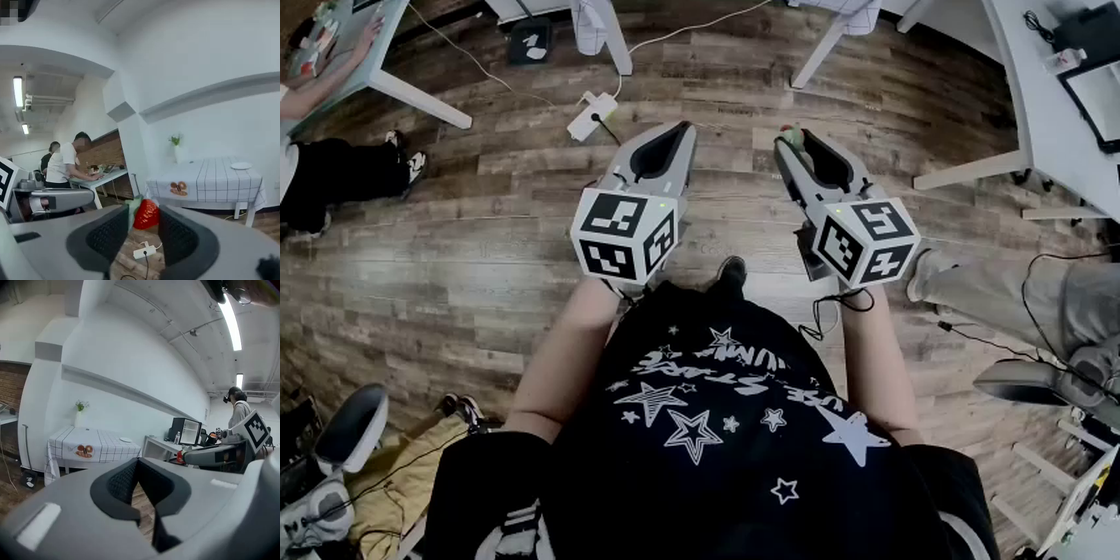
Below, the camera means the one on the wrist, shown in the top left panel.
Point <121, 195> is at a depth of 1.924 metres.
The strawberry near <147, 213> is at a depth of 0.090 metres.
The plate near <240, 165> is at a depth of 0.551 metres.
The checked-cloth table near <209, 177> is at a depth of 0.552 metres.
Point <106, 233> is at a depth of 0.059 metres.
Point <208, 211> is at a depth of 0.986 metres.
